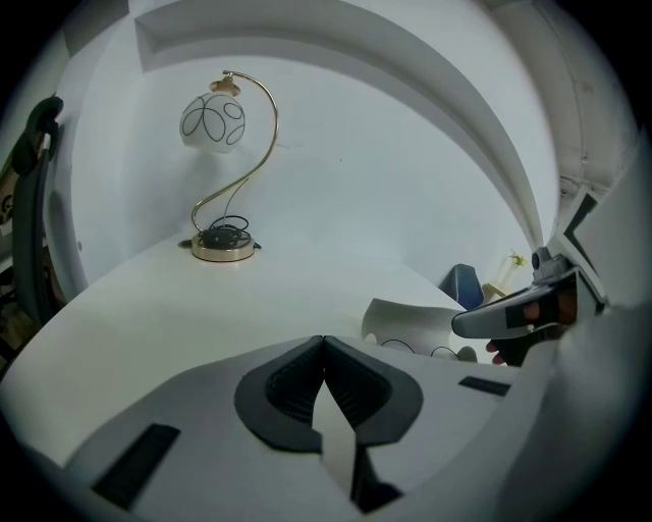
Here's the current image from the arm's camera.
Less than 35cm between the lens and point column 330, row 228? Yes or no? No.
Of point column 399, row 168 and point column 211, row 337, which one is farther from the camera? Point column 399, row 168.
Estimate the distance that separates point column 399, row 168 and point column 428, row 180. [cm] 14.5cm.
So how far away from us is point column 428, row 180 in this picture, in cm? 47.9cm.
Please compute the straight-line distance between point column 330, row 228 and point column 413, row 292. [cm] 30.3cm.
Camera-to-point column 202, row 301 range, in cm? 17.9cm.
